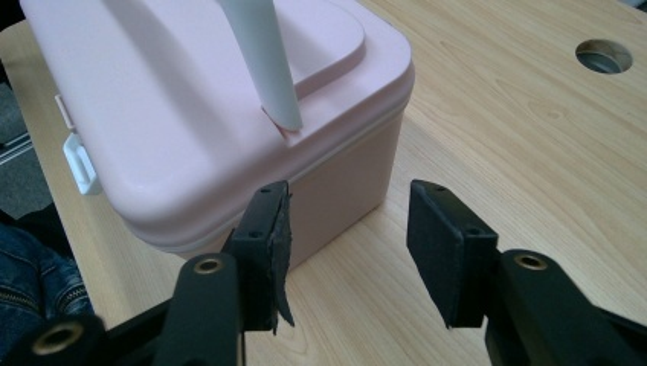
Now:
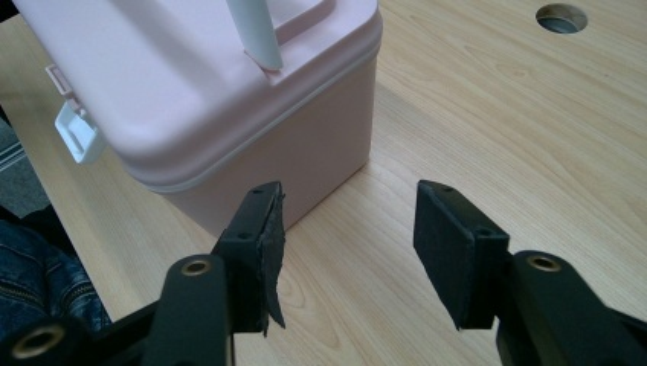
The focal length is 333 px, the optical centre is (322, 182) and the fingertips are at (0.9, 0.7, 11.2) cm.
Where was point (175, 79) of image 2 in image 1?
[185, 134]
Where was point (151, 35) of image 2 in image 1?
[165, 80]
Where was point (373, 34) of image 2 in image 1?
[403, 89]
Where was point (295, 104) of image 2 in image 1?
[312, 162]
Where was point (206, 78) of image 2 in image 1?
[219, 136]
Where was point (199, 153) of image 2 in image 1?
[206, 217]
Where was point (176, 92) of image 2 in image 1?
[185, 153]
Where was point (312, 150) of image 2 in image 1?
[326, 198]
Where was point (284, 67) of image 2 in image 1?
[304, 127]
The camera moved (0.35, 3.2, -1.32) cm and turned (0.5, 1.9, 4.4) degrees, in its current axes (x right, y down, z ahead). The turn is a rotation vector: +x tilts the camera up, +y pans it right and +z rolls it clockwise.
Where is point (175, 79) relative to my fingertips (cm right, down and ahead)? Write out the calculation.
In image 1: (185, 134)
Lens distortion: small
Corrected for the turn = (185, 134) rotated by (-0.5, -1.9, -4.4) degrees = (169, 148)
Disparity in y = 148 - 79 = 69 px
Pixels from centre = 148 - 182 = -34 px
Depth = (focal length · move down - pixels from centre · move ahead) / disparity = (333 · 3.2 - (-34) · (-1.32)) / 69 = (1065.6 - 44.88) / 69 = 1020.72 / 69 = 14.8 cm
Right of the camera ≈ -6.7 cm
Down from the camera ≈ -4.7 cm
From the fingertips = (right, down, depth) - fingertips = (-6.7, -4.7, 14.8) - (0.9, 0.7, 11.2) = (-7.6, -5.4, 3.6) cm
If I closed now, would that point be between the fingertips? no
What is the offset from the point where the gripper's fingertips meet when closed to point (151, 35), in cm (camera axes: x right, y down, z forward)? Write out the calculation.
In image 1: (165, 80)
Lens distortion: small
Corrected for the turn = (165, 80) rotated by (-0.5, -1.9, -4.4) degrees = (144, 94)
Disparity in y = 94 - 35 = 59 px
Pixels from centre = 94 - 182 = -88 px
Depth = (focal length · move down - pixels from centre · move ahead) / disparity = (333 · 3.2 - (-88) · (-1.32)) / 59 = (1065.6 - 116.16) / 59 = 949.44 / 59 = 16.1 cm
Right of the camera = (x - centre x) · depth / focal length = (151 - 322) · 16.1 / 333 = -8.3 cm
Down from the camera = (y - centre y) · depth / focal length = (35 - 182) · 16.1 / 333 = -7.1 cm
From the fingertips = (right, down, depth) - fingertips = (-8.3, -7.1, 16.1) - (0.9, 0.7, 11.2) = (-9.2, -7.8, 4.9) cm
If I closed now, would that point be between the fingertips? no
